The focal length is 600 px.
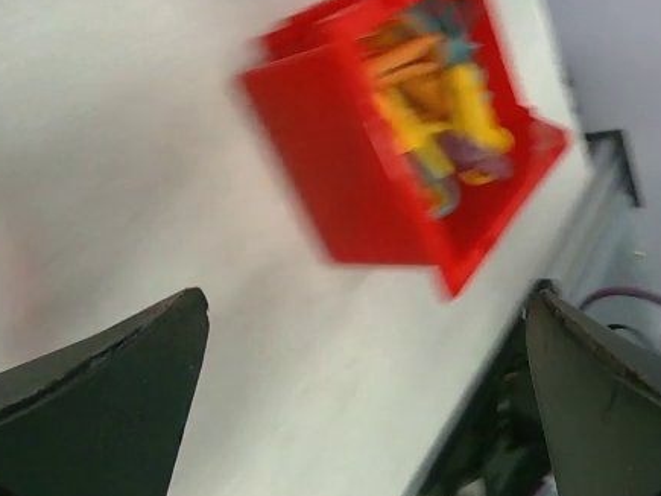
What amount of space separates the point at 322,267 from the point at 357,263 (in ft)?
0.06

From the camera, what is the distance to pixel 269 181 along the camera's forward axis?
27.3 centimetres

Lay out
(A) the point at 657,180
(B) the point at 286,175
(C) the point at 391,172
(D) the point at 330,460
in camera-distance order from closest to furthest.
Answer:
(C) the point at 391,172
(B) the point at 286,175
(D) the point at 330,460
(A) the point at 657,180

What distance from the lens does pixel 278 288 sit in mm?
277

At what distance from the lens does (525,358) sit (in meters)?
0.41

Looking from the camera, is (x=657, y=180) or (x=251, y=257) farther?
(x=657, y=180)

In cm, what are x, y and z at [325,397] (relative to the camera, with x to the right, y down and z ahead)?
(-0.2, 7.4, 29.8)

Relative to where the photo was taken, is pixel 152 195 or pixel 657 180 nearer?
pixel 152 195

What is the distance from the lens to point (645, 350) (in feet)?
0.33

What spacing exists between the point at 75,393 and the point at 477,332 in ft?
1.08

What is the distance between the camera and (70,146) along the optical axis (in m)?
0.21

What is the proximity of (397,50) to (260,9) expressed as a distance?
6.7 centimetres

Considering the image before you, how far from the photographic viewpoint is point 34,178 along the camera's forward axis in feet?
0.68

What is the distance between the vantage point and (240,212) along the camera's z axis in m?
0.26

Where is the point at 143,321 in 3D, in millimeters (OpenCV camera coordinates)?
(-36, 14, 121)

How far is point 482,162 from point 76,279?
0.17 meters

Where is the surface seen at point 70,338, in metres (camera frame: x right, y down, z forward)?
(-0.089, 0.031, 0.216)

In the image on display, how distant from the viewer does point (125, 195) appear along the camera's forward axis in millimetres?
228

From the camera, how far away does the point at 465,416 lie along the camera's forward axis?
0.38 m

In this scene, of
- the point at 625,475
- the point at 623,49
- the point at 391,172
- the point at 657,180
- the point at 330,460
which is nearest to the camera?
the point at 625,475

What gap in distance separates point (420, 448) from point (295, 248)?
15.0 cm

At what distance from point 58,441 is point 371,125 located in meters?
0.15
